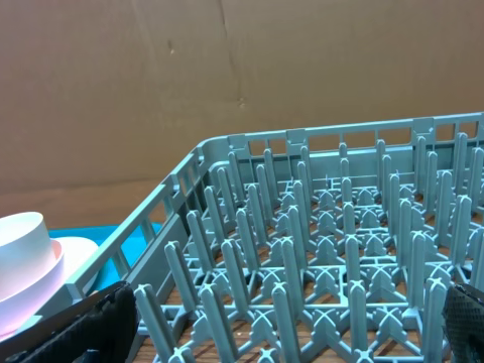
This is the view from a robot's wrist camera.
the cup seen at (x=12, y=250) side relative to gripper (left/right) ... Left
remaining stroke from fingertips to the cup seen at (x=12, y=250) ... 0.17 meters
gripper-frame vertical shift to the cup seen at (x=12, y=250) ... 0.11 meters down
